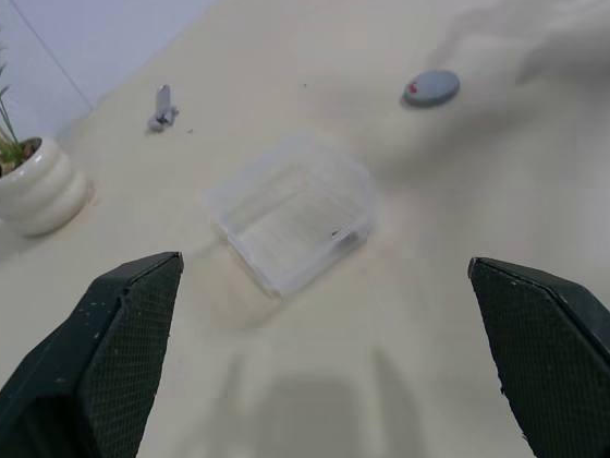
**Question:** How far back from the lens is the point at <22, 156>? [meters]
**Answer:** Approximately 0.486 meters.

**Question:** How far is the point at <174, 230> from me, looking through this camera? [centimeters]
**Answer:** Depth: 40.1 centimeters.

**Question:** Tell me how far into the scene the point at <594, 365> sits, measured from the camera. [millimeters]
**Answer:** Maybe 62 millimeters.

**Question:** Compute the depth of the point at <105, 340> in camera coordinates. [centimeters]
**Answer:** Depth: 6.3 centimeters.

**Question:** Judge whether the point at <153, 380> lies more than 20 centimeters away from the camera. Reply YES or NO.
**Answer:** NO

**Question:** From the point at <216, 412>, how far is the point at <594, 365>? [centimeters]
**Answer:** My estimate is 22.8 centimeters.

